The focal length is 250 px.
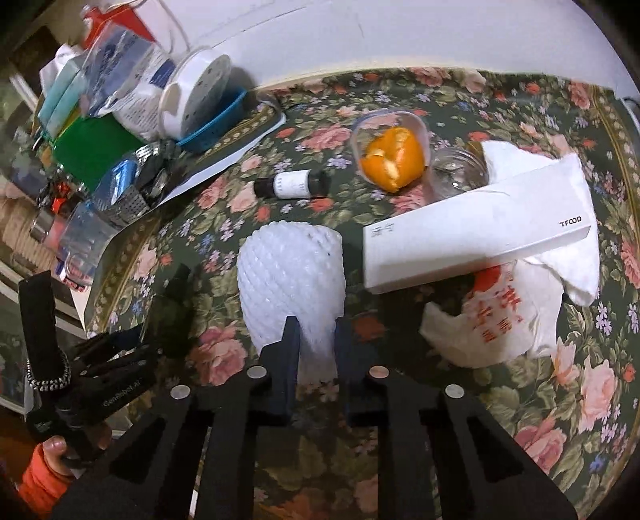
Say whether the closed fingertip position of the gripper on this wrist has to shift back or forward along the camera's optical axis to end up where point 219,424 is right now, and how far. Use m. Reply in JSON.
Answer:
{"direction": "back", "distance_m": 0.078}

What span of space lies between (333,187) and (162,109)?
0.887 ft

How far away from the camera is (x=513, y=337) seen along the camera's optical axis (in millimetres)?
81

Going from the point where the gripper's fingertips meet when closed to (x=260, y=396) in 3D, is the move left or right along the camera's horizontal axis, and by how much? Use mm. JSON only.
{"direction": "left", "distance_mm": 19}

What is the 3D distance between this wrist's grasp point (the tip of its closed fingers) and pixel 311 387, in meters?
0.04

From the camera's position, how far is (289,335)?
10.3 cm

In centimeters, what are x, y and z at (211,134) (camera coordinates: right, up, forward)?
(-16.0, 19.6, 31.1)

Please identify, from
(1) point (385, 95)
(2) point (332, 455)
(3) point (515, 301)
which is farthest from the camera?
(1) point (385, 95)

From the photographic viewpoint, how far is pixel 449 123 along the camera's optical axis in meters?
0.20

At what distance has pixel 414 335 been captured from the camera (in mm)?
132

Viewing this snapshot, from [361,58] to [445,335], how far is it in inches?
13.89

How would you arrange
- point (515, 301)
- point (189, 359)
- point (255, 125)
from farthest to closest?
point (255, 125) → point (189, 359) → point (515, 301)

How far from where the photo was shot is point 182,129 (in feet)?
0.90

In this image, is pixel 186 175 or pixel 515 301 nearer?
pixel 515 301

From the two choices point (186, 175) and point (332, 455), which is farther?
point (186, 175)

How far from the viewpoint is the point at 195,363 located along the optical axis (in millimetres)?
173

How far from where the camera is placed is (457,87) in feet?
0.72

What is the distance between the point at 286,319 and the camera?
0.377 feet

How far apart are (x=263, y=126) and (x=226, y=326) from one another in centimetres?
28.2

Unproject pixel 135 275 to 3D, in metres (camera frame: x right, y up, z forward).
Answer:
(-0.246, -0.017, 0.265)

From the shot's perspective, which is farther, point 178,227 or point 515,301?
point 178,227

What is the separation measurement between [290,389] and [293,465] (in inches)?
3.92

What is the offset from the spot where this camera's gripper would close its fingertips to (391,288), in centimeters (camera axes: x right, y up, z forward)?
(4.4, 2.1, 1.1)

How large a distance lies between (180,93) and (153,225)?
193 millimetres

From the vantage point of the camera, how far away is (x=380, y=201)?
0.18 meters

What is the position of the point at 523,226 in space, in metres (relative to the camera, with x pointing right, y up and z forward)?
(0.111, 0.020, 0.095)

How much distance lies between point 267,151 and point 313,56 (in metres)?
0.18
